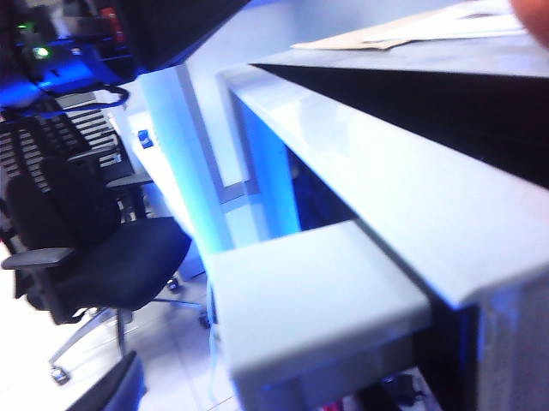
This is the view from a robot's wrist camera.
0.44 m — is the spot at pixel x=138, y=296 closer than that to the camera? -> No
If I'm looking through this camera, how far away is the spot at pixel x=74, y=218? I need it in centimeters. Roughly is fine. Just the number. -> 127
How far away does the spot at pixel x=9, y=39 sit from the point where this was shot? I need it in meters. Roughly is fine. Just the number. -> 0.25
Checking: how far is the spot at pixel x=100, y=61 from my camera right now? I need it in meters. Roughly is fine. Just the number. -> 0.24
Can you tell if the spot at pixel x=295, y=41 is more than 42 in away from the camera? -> No
